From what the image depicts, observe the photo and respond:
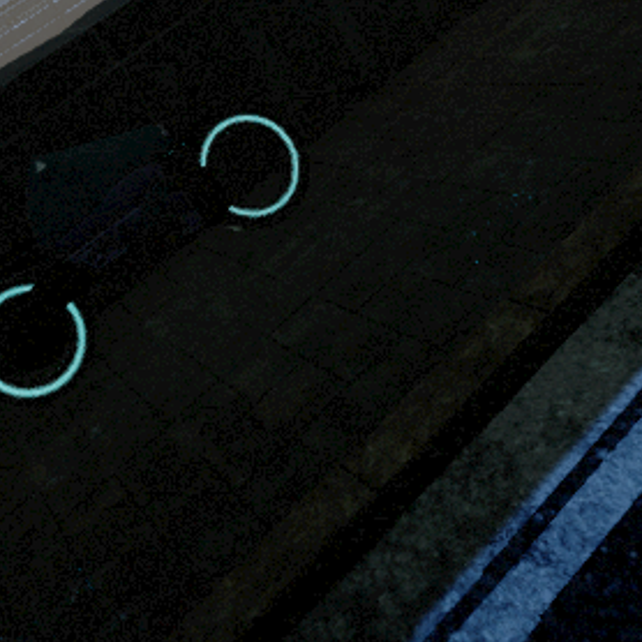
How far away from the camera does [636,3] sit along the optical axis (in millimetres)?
6112

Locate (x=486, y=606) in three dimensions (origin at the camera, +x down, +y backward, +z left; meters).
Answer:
(0.97, -3.07, -0.55)

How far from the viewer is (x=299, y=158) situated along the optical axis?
591 cm

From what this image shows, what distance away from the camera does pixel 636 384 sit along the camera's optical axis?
3506 mm

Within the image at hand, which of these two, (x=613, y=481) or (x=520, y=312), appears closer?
(x=613, y=481)

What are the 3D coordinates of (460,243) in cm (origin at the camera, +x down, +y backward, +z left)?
(-52, -473, -81)

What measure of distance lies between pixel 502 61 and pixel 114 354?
4051 millimetres

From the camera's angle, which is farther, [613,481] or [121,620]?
[121,620]

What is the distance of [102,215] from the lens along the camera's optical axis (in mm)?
5212

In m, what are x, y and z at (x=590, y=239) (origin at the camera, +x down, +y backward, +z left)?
(-0.49, -4.25, -1.38)

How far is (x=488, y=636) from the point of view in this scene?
9.82 feet

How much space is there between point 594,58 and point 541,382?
3.16m

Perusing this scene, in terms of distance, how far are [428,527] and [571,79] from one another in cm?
372

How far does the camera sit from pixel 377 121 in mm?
6565

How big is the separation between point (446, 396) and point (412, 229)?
154 centimetres

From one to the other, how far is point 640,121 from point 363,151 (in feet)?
6.89

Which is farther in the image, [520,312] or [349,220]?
[349,220]

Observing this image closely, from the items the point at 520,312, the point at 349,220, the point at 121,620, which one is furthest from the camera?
the point at 349,220

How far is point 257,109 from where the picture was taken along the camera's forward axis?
575 cm

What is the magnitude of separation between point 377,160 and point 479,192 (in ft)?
3.91

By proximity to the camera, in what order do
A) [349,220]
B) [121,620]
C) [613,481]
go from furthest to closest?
[349,220] > [121,620] > [613,481]

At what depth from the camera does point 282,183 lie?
5914 millimetres

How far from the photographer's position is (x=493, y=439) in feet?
11.9
